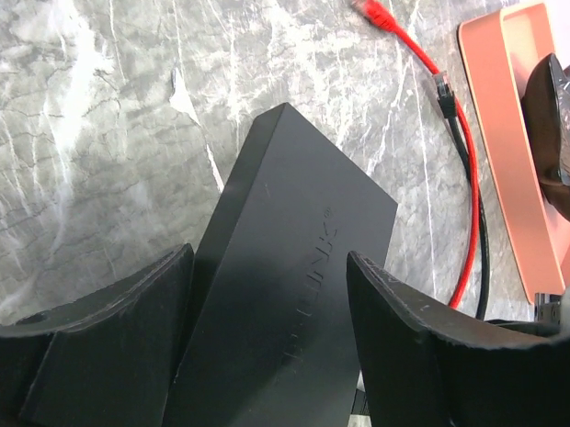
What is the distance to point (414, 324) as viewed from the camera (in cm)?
7.5

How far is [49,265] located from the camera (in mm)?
124

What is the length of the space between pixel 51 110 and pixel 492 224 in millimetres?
397

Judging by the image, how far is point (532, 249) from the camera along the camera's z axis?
396 mm

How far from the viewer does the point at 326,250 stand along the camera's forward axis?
0.564ft

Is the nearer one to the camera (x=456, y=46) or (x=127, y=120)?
(x=127, y=120)

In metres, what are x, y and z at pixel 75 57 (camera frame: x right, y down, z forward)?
(-0.079, -0.059, 0.135)

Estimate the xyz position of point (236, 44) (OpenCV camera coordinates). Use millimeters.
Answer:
(-25, -87, 185)

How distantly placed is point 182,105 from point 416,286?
0.210m

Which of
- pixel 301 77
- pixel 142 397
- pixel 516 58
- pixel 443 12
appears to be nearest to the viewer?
pixel 142 397

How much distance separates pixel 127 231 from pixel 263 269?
0.056 meters

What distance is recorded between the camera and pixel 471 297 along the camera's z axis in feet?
1.084

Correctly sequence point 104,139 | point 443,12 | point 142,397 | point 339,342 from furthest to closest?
point 443,12, point 339,342, point 104,139, point 142,397

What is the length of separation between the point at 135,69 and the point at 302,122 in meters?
0.075

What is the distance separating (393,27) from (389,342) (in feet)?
0.859

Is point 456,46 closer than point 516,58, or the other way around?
point 456,46

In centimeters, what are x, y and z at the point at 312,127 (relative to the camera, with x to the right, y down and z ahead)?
(1.3, -4.1, 17.3)

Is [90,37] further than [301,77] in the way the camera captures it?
No

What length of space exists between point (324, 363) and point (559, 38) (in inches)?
25.62

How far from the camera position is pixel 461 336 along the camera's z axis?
6.4cm

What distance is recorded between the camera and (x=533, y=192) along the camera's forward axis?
37.2cm

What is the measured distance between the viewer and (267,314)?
146 millimetres

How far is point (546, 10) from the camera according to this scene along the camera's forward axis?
0.472 m
